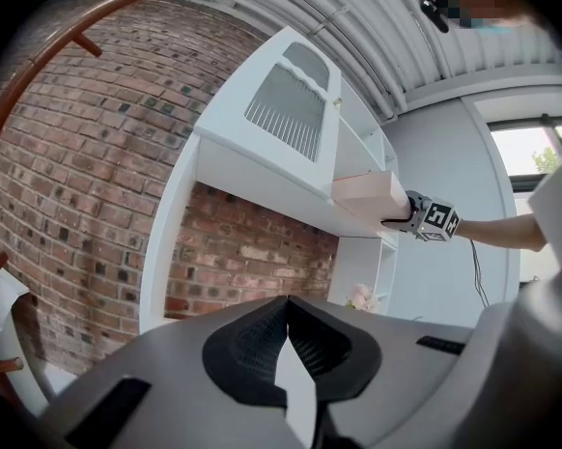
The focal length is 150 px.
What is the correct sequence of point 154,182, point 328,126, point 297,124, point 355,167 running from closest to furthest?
point 297,124 < point 328,126 < point 154,182 < point 355,167

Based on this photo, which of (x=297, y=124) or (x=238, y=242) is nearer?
(x=297, y=124)

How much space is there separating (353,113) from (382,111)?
0.821m

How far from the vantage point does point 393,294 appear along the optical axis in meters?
0.822

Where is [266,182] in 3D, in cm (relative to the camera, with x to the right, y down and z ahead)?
(-3.4, -9.4, 32.2)

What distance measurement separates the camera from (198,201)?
456 millimetres

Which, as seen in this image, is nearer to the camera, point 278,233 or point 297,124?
point 297,124

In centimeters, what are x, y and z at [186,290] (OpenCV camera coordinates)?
(-32.0, 22.3, 42.6)

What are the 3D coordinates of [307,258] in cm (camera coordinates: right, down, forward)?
(13.5, 17.3, 72.8)

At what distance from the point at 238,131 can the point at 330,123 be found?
28.1 cm

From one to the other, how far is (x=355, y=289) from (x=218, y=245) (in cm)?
52.6

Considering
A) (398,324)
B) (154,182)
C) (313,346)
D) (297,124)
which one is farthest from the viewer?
(154,182)

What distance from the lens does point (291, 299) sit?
100mm

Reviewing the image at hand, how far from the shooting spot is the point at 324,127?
1.083ft

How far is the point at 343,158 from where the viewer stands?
23.74 inches

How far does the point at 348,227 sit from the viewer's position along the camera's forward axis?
1.762ft

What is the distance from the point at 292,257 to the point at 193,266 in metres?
0.415

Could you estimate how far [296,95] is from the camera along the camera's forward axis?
29.2 cm

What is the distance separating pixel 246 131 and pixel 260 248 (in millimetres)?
446

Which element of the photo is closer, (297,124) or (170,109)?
(297,124)

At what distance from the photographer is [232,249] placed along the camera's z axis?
20.51 inches

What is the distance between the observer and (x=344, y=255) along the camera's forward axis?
26.94 inches

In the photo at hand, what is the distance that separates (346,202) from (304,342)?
321mm
